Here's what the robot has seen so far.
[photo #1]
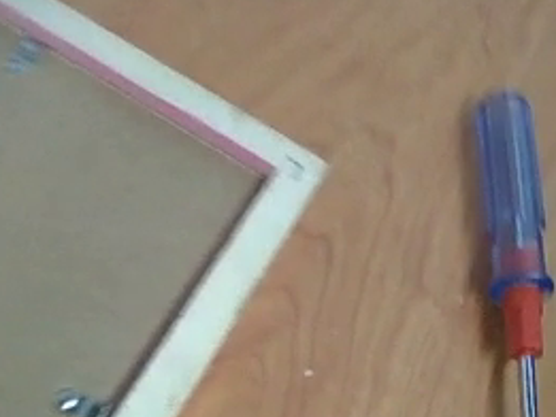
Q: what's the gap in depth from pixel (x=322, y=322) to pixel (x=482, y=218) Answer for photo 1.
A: 0.049 meters
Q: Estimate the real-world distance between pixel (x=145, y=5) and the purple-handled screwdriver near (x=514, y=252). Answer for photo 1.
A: 0.176 meters
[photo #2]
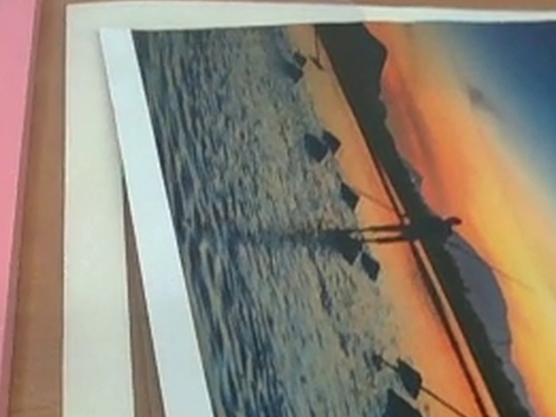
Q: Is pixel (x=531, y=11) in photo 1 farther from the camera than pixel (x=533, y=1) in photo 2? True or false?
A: False
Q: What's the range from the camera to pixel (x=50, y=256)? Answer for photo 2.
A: 0.331 meters
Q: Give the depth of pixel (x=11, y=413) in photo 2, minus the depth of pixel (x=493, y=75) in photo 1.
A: -0.113 meters
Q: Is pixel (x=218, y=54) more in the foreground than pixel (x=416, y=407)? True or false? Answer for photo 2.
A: False
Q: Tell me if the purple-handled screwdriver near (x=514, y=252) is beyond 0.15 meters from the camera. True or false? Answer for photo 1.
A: True
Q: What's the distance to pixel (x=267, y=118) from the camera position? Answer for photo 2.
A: 0.409 meters
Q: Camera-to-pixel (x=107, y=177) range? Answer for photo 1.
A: 0.289 meters
